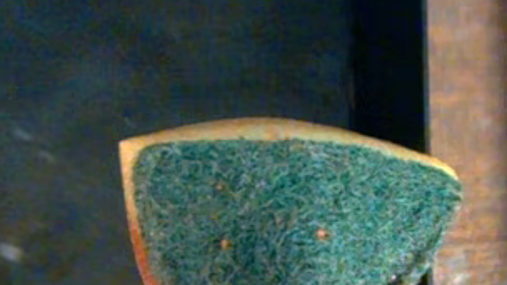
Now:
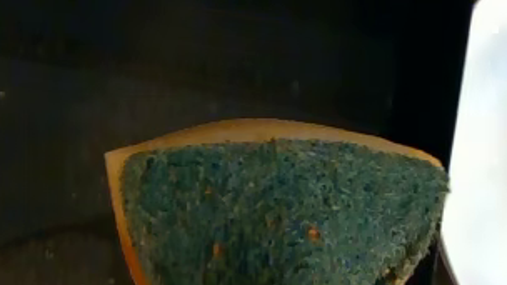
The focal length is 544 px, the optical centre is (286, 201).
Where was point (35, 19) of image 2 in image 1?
[72, 82]
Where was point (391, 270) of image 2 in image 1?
on the gripper
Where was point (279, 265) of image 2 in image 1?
moved
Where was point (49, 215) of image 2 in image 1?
out of view
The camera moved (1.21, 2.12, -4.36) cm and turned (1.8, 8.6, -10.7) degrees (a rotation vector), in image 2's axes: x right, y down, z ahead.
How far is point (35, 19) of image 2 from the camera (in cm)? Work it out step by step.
In image 1: (72, 82)
Lens distortion: small
Corrected for the turn = (72, 82) rotated by (-1.8, -8.6, 10.7) degrees = (0, 44)
Shift in x = 0 - 35 = -35 px
Pixels from centre = 0 - 286 = -286 px
Depth = (focal length · move right - pixels from centre · move ahead) / shift = (544 · 1.21 - (-286) · (-4.36)) / (-35) = (658.24 - 1246.96) / (-35) = -588.72 / (-35) = 16.8 cm
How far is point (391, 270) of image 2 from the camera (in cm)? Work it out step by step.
In image 1: it moves with the camera, so can't triangulate
Depth by eye ≈ 8.7 cm
